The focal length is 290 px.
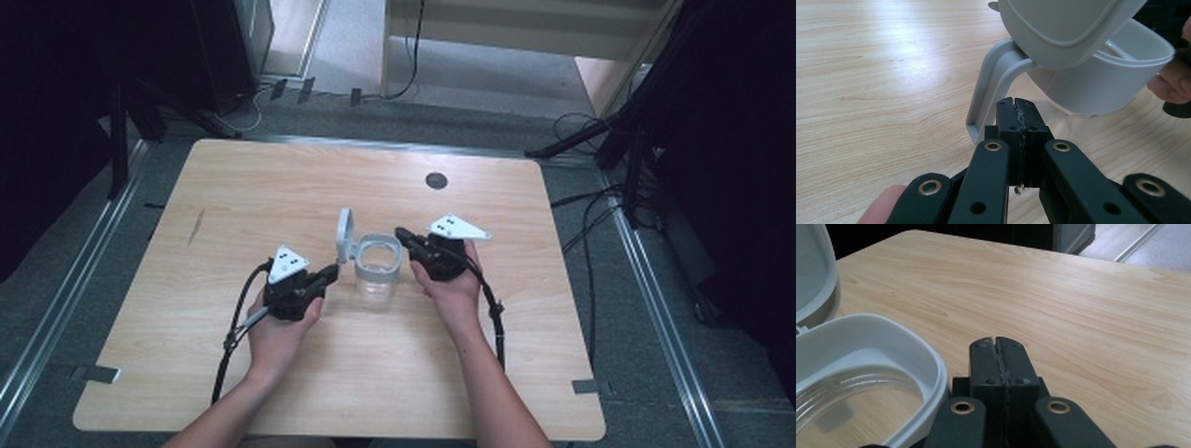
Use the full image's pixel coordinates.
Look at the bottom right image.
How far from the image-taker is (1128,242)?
6.326ft

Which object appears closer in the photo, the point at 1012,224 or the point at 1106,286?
the point at 1106,286

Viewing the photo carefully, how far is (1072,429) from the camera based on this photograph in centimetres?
6.3

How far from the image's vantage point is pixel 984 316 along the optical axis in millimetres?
294

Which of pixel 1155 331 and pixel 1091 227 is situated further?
pixel 1091 227

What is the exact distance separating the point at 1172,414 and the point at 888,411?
0.190 m

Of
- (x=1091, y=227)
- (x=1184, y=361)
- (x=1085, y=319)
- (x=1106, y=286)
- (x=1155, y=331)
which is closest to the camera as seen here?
(x=1184, y=361)

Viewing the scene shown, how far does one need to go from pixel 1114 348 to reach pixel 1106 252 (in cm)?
179.3

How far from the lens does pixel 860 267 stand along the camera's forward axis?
17.30 inches

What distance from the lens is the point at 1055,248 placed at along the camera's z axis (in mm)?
1438

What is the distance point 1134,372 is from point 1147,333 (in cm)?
5.1

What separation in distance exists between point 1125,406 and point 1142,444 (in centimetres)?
2.8

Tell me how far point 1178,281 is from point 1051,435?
0.311 meters

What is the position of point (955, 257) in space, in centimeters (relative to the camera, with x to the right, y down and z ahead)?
(-5.6, -11.4, 42.4)

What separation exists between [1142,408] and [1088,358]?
5.5 cm

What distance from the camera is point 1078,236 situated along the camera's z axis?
1.731 m

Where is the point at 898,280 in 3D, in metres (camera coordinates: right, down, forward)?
(-0.130, -0.076, 0.386)

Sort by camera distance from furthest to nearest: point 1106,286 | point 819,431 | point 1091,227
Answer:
point 1091,227 → point 1106,286 → point 819,431

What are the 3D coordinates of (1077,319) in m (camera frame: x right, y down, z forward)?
(0.077, -0.016, 0.274)

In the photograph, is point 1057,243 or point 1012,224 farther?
point 1057,243

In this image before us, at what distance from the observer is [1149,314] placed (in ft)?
0.882

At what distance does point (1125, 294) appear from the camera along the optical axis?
0.976 feet

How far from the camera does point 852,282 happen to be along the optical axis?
0.395 meters
